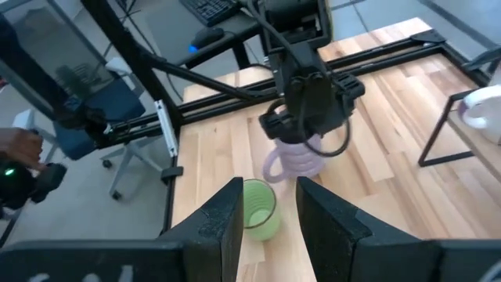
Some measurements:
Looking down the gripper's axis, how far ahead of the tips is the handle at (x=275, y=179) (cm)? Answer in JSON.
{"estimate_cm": 36.8}

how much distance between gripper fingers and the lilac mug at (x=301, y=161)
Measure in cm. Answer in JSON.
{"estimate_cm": 36.1}

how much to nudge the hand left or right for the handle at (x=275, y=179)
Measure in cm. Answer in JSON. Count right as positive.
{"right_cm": 4.5}

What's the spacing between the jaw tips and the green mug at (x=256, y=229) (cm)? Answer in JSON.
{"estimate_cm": 31.0}

